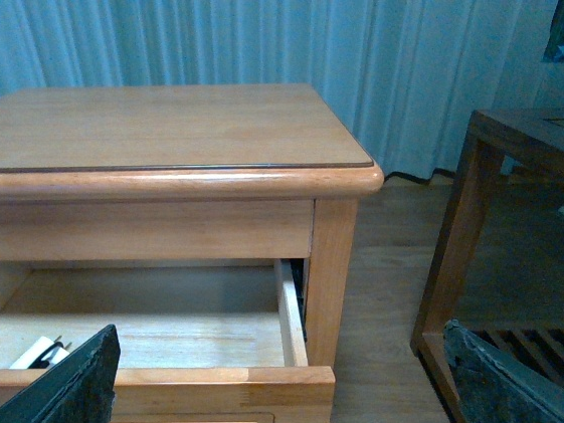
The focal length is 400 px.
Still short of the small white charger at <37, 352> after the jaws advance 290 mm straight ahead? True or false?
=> False.
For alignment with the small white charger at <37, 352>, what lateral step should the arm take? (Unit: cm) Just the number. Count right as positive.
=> -20.3
